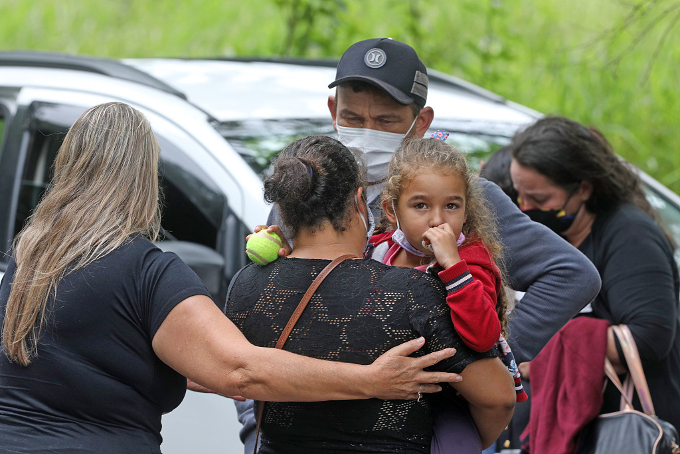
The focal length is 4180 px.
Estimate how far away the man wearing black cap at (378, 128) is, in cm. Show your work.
Opposite edges: (372, 38), (372, 201)
Physical size: about 32.1 cm
Size in the image = 201 - 38 = 163 px
Depth = focal length * physical size / size in the image = 4180 * 32.1 / 163 = 823.2 cm
